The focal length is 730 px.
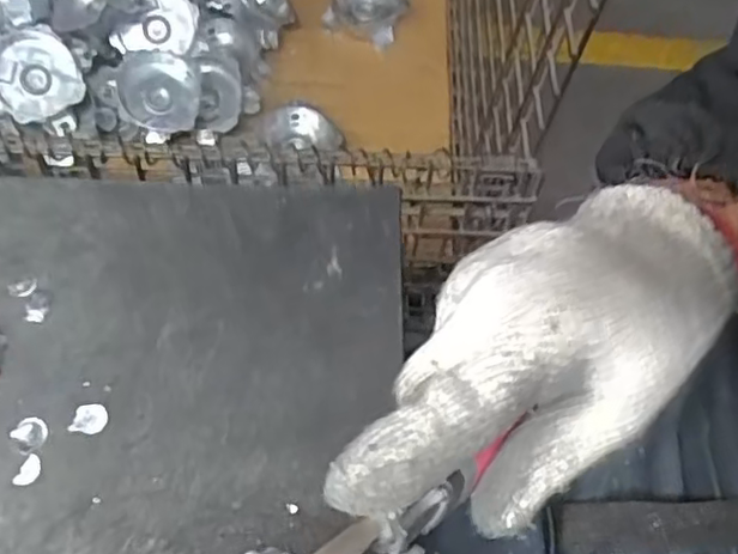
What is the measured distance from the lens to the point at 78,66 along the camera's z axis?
1147 mm

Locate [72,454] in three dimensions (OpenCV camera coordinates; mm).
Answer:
(-143, 85, 342)

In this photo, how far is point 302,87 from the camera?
1296 millimetres

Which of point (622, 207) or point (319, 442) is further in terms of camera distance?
point (319, 442)

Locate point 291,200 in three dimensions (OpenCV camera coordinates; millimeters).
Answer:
(-44, -42, 415)

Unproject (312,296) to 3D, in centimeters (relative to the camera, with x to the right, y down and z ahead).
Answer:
(-3.1, 1.1, 39.0)

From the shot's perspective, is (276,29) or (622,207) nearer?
(622,207)

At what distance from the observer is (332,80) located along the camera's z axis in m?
1.315

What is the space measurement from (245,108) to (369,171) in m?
0.525

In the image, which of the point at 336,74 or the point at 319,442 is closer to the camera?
the point at 319,442

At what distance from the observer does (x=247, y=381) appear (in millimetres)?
366

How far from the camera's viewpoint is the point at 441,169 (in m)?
0.795

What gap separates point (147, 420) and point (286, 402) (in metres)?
0.069

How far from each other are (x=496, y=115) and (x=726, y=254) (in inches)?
27.78

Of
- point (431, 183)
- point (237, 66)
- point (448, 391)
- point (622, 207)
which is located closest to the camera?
point (448, 391)

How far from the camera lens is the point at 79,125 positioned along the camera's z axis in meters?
1.162

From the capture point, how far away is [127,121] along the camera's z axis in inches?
45.90

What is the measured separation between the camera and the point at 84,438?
1.136 feet

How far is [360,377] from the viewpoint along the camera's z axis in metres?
0.370

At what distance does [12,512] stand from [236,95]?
1004mm

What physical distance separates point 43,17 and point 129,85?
0.596ft

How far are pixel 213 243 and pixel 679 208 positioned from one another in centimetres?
23.0

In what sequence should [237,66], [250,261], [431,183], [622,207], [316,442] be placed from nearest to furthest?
[622,207] → [316,442] → [250,261] → [431,183] → [237,66]
